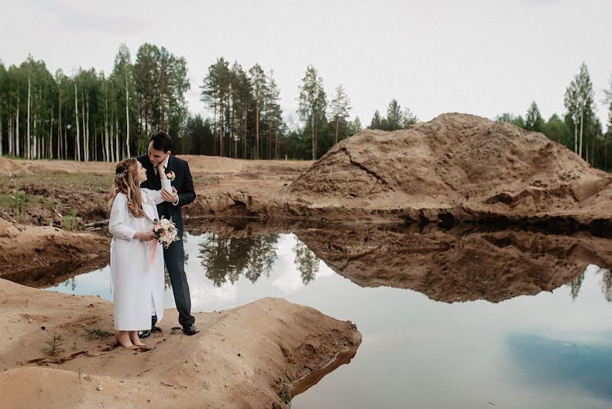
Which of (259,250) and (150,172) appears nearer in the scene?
(150,172)

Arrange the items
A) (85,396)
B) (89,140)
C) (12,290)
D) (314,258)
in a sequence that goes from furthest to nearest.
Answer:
(89,140), (314,258), (12,290), (85,396)

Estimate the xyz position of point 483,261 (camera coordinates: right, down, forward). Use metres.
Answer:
(4.14, 1.32, 12.00)

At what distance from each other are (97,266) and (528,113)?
73.1 meters

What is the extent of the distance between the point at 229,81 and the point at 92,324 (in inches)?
1981

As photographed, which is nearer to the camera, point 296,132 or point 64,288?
point 64,288

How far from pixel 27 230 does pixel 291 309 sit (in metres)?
7.44

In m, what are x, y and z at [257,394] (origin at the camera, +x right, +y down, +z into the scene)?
(-0.40, 1.57, 4.29)

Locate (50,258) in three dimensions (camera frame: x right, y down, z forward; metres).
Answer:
(-5.31, 1.13, 10.94)

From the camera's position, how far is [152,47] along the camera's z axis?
49566 millimetres

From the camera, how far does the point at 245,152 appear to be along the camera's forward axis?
51860 millimetres

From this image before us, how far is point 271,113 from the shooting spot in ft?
187

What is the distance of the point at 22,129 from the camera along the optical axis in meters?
48.8

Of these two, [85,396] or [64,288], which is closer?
[85,396]

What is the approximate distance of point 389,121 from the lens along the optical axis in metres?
66.8

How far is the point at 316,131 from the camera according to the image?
5646 cm

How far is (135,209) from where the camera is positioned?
5.20m

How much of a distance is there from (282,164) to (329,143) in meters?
16.0

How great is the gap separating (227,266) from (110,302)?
3.80 m

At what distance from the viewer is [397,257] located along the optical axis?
12.5m

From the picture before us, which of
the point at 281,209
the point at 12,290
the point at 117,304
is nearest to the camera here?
the point at 117,304

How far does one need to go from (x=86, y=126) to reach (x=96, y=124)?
1.46 meters

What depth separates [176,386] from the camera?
13.1 feet
